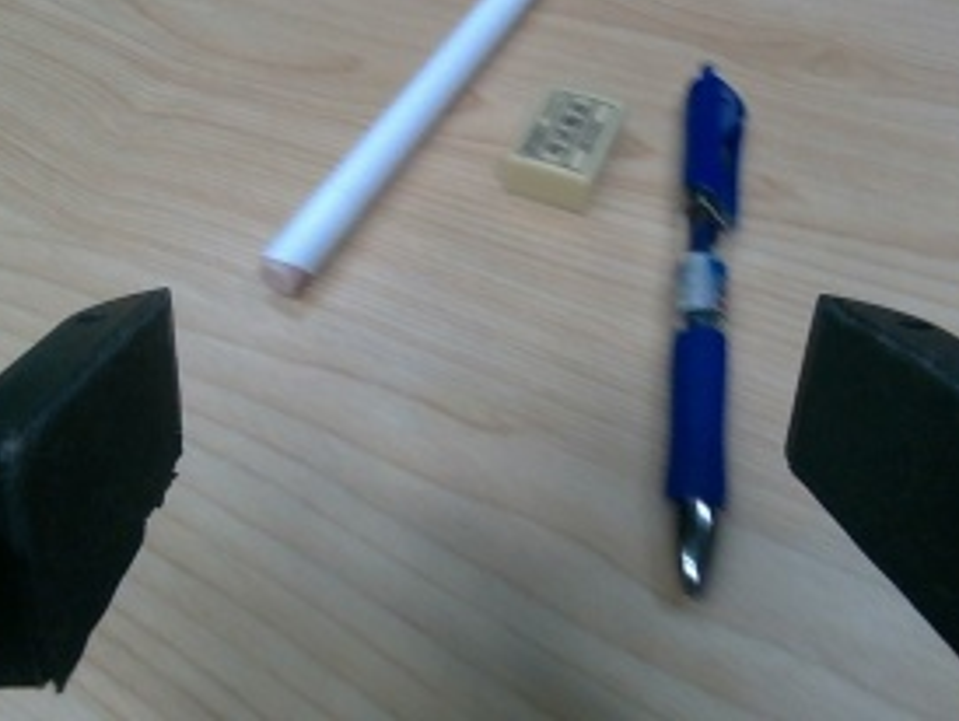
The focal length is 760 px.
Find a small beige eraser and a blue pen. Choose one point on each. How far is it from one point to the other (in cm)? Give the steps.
Small beige eraser: at (551, 169), depth ≈ 18.8 cm
Blue pen: at (715, 106), depth ≈ 20.1 cm
Difference across the image ≈ 5.0 cm
Depth difference = 20.1 − 18.8 = 1.3 cm
Distance = √(difference across the image² + depth difference²) = √(5.0² + 1.3²) = 5.2 cm
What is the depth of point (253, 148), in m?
0.21
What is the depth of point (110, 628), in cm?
14.0
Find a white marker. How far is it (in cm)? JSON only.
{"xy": [299, 253], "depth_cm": 17.7}
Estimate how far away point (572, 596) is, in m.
0.14
